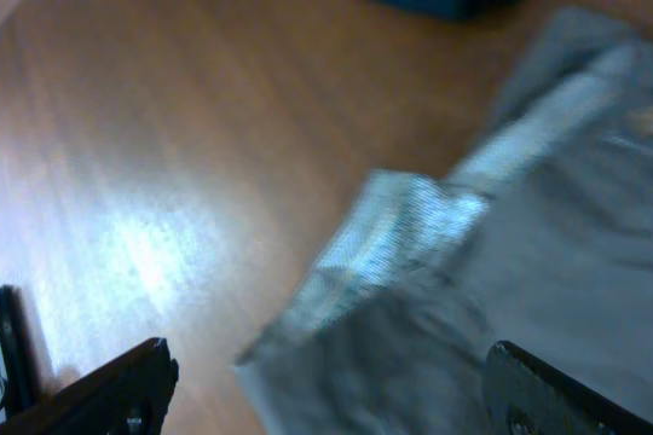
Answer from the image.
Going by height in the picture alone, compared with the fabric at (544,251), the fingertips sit lower.
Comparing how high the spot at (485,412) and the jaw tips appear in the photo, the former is lower.
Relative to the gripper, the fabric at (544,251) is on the right.
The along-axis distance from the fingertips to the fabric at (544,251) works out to 0.078 metres.
